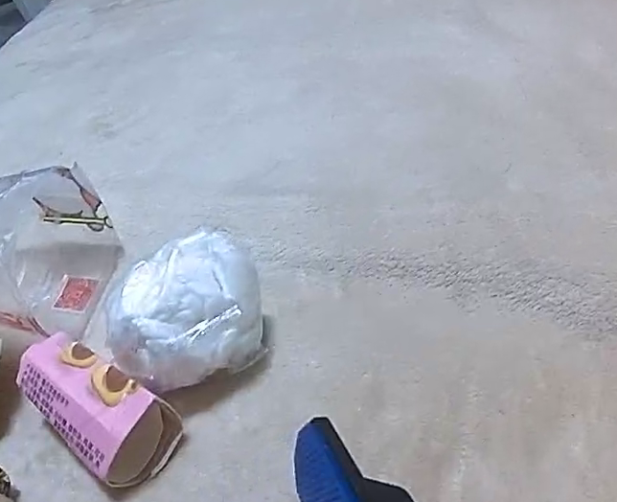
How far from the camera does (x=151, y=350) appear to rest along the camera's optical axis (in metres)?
0.188

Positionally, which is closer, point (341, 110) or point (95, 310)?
point (95, 310)

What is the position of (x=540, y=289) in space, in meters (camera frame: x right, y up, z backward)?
(0.088, -0.013, -0.208)

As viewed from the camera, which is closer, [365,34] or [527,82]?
[527,82]

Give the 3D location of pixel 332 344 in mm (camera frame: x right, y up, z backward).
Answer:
(9, -33, -213)

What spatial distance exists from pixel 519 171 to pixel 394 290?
89mm

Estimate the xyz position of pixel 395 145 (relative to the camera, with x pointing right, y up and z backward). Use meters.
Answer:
(0.045, 0.052, -0.290)

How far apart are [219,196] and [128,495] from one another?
0.156m

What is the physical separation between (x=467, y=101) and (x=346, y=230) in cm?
11.4

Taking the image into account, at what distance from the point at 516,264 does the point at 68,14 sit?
27.64 inches

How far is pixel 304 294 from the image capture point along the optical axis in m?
0.232

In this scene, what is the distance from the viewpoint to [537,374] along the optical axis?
18.6cm

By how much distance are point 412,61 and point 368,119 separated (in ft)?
0.222

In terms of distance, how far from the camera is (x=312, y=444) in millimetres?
117

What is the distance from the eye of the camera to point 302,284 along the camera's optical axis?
23.7cm

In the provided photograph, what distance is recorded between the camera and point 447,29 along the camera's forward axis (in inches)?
14.73

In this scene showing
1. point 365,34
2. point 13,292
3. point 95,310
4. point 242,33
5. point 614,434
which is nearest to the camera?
point 614,434

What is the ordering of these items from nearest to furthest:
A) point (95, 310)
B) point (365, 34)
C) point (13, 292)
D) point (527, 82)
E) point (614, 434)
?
1. point (614, 434)
2. point (13, 292)
3. point (95, 310)
4. point (527, 82)
5. point (365, 34)

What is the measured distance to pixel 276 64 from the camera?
393 mm

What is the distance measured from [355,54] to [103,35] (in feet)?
1.050

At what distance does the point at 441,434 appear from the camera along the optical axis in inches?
7.05

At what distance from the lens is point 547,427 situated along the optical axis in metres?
0.171

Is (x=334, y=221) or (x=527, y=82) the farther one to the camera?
(x=527, y=82)
